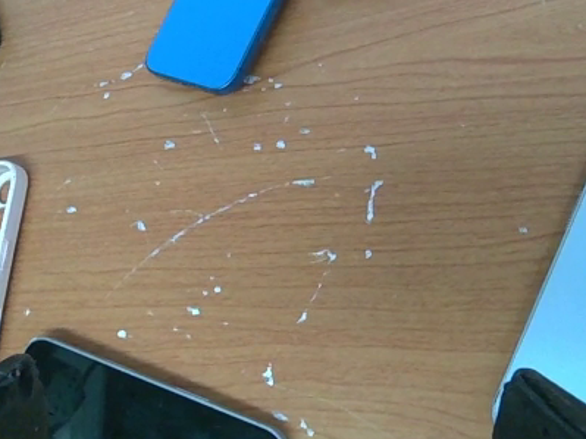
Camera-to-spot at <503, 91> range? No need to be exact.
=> About 259 millimetres
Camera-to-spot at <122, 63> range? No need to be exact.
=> About 335 millimetres
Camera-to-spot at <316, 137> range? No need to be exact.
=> About 281 millimetres
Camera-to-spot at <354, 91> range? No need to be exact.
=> About 282 millimetres
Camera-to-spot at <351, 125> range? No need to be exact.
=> About 277 millimetres
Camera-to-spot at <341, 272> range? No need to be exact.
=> About 260 millimetres
